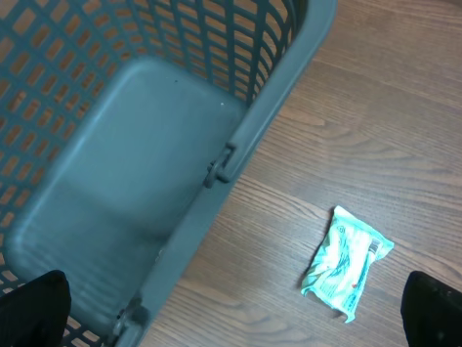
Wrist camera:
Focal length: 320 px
How far ahead along the tool axis is the basket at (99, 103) from the TCP?
39.6 centimeters.
How far must the arm move sideways so the gripper is aligned with the basket?
19.4 centimeters to the left.
